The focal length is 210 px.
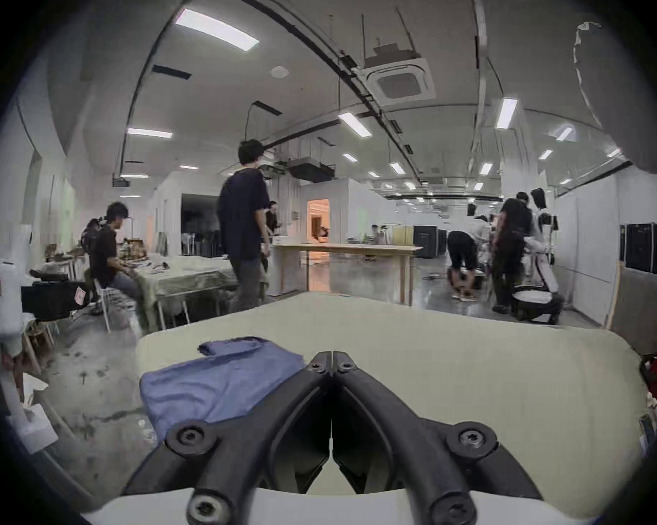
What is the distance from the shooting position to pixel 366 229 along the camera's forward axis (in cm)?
774.3

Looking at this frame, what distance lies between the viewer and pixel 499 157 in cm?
410.3

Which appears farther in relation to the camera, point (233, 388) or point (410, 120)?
point (410, 120)

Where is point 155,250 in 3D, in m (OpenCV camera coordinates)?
(-5.472, -0.428, 4.978)

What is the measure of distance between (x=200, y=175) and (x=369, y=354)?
25.199 feet

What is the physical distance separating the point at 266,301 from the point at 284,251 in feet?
2.559

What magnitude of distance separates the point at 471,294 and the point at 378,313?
2281 mm

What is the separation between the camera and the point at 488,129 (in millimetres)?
4090

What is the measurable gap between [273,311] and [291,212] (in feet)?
24.468

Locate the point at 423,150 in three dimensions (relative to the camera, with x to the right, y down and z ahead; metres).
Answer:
(3.722, -4.443, 6.740)

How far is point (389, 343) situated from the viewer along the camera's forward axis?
2.235ft

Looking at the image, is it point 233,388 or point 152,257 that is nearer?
point 233,388

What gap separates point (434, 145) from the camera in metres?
6.202

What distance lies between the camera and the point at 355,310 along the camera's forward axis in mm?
1043

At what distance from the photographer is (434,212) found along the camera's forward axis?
291.86 inches

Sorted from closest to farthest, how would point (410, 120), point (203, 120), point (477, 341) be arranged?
point (477, 341) → point (203, 120) → point (410, 120)

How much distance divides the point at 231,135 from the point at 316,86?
11.618 feet

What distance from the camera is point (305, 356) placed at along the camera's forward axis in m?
0.605

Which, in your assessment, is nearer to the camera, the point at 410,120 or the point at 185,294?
the point at 185,294

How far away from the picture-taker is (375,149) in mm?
6779

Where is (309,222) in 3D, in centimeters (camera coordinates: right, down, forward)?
(-76.7, -161.1, 815.6)

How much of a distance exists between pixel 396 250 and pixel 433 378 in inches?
58.52

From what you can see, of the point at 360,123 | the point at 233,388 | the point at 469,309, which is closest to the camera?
the point at 233,388
